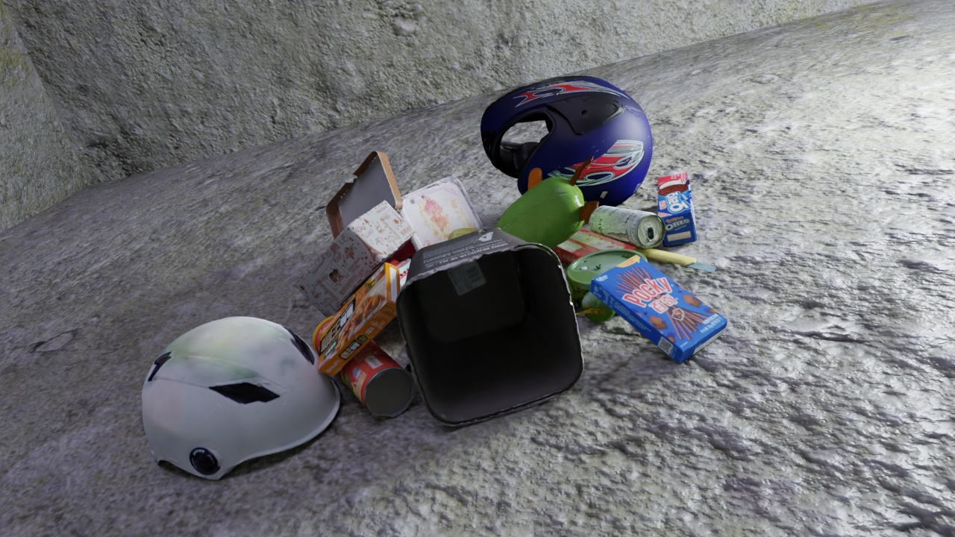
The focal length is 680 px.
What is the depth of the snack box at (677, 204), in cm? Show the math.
Endpoints: (670, 174), (680, 245)
Actual span ≈ 12.4 cm
Span in pixels = sqrt((680 - 670)^2 + (245 - 174)^2) = 72 px
Depth = focal length * actual span / span in pixels = 680 * 12.4 / 72 = 117.1 cm
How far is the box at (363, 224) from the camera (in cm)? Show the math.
Endpoints: (397, 185), (305, 295)
Actual span ≈ 24.4 cm
Span in pixels = sqrt((397 - 305)^2 + (295 - 185)^2) = 143 px
Depth = focal length * actual span / span in pixels = 680 * 24.4 / 143 = 116.0 cm
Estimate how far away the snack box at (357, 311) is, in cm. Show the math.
Endpoints: (408, 269), (317, 362)
Actual span ≈ 16.6 cm
Span in pixels = sqrt((408 - 317)^2 + (362 - 269)^2) = 130 px
Depth = focal length * actual span / span in pixels = 680 * 16.6 / 130 = 86.8 cm
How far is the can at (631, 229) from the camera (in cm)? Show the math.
Endpoints: (589, 219), (664, 234)
Actual span ≈ 12.9 cm
Span in pixels = sqrt((664 - 589)^2 + (234 - 219)^2) = 76 px
Depth = focal length * actual span / span in pixels = 680 * 12.9 / 76 = 115.4 cm
